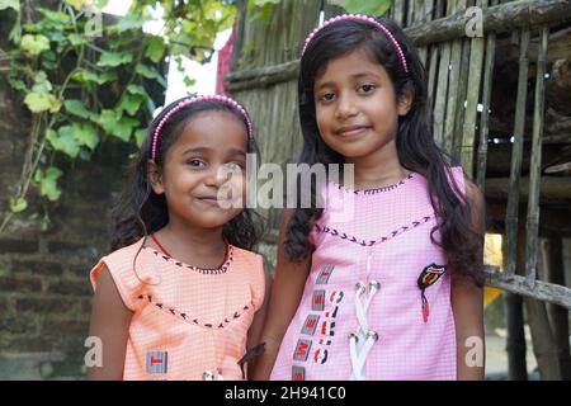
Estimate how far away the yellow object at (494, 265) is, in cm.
264.4
